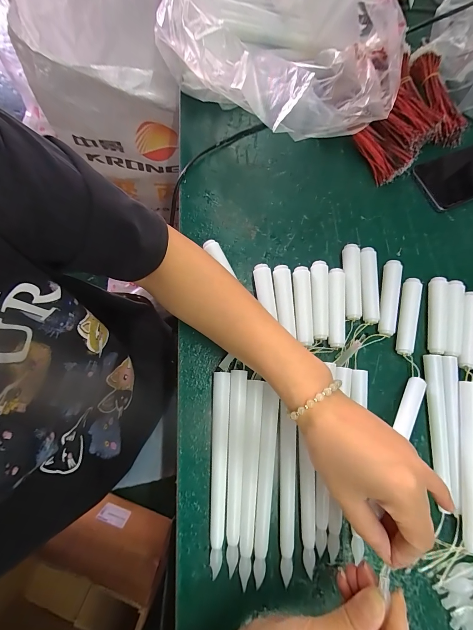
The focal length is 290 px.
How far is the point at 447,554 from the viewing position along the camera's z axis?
265mm

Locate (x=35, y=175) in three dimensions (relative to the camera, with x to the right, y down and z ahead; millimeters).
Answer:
(-127, -89, 182)

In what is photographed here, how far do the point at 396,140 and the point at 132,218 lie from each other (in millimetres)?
365

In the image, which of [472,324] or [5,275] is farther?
[472,324]

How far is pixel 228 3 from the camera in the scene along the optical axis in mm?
371

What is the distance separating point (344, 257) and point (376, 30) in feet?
1.10

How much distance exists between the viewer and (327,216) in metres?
0.36

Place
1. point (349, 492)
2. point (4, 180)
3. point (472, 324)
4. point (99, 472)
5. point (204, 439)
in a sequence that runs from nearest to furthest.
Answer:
point (4, 180) < point (349, 492) < point (204, 439) < point (472, 324) < point (99, 472)

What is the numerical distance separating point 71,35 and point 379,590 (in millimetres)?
887

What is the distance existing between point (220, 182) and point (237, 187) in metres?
0.02

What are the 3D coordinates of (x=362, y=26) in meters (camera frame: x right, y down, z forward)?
(0.180, -0.415, 0.412)

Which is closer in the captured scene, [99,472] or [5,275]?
[5,275]

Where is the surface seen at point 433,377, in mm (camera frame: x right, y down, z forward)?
(205, 65, 298)

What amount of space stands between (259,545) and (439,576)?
0.17 m

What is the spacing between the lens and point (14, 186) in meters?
0.17

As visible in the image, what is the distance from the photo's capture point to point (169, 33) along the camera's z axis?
36.1 cm

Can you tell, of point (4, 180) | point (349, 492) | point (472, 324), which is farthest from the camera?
point (472, 324)

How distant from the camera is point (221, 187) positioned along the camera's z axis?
374 mm

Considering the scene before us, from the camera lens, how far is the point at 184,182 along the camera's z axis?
1.212 feet

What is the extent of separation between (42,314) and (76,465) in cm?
21.3

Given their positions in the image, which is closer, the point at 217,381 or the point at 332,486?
the point at 332,486

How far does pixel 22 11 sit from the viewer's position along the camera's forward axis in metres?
0.44

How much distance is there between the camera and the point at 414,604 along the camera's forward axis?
257 mm
